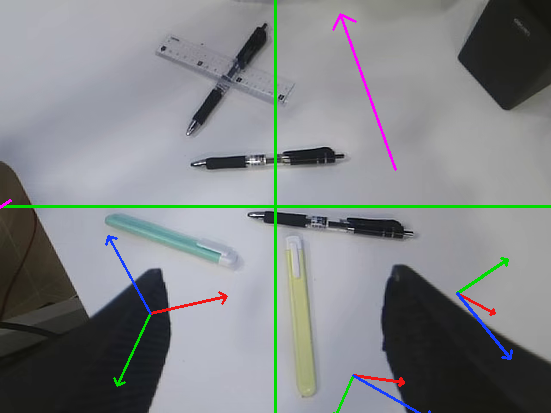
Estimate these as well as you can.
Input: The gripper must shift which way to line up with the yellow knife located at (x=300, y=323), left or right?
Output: Right.
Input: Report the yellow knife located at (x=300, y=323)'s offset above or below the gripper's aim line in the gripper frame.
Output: 17.5 cm down.
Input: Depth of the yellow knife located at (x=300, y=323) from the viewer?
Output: About 35.3 cm.
